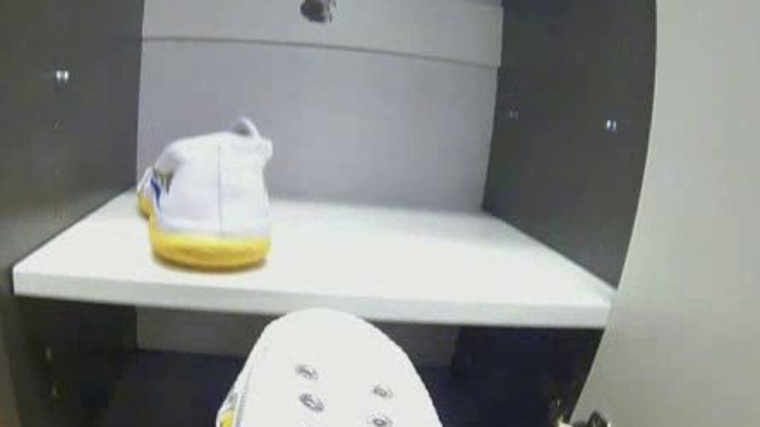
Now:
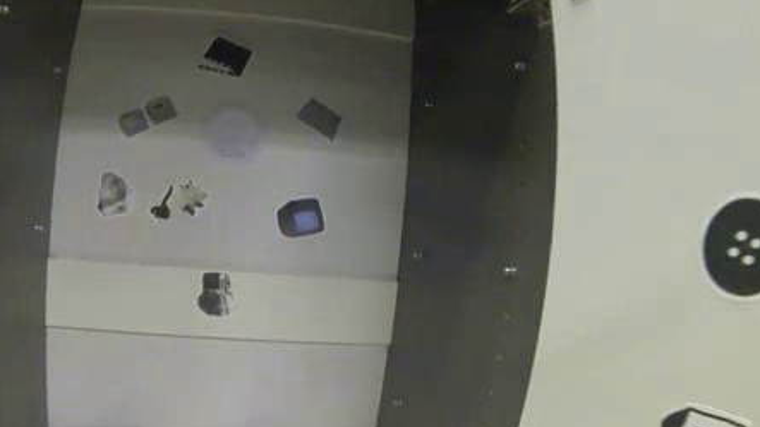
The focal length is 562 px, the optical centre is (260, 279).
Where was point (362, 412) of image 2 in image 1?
[475, 139]
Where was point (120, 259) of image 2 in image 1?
out of view
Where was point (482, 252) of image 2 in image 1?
out of view
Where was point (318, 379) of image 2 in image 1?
[426, 99]
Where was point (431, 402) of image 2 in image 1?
[548, 96]
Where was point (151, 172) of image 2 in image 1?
out of view
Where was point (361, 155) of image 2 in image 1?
out of view
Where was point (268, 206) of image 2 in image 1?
out of view
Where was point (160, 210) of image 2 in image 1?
out of view
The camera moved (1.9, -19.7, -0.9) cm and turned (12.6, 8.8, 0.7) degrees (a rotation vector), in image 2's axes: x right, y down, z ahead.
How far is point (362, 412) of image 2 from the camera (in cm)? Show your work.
Match in image 1: (475, 139)
Lens distortion: too large to triangulate
Depth: about 56.1 cm
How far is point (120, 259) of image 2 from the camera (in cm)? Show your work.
Match in image 1: out of view, so can't triangulate
Depth: about 51.9 cm
